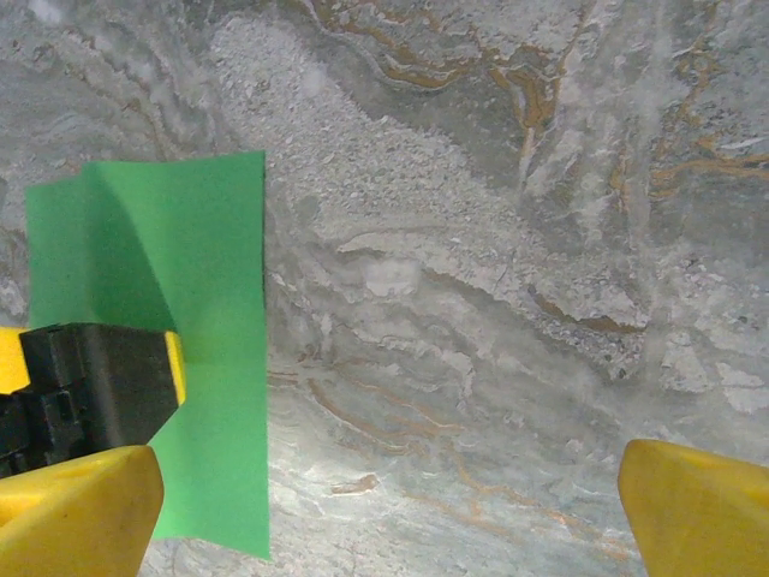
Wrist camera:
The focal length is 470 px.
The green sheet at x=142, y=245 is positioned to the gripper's left.
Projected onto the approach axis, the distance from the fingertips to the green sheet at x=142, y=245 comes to 17cm.
